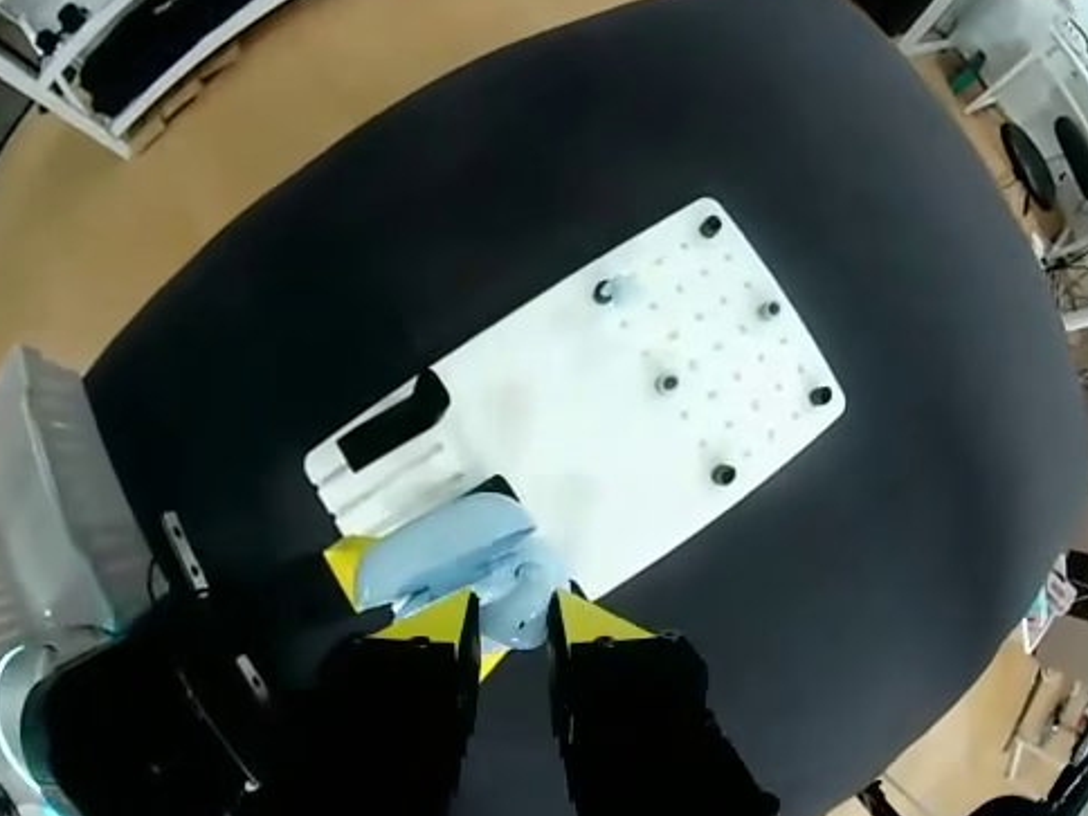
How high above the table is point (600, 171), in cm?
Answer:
0.0 cm
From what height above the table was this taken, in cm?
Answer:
26.0 cm
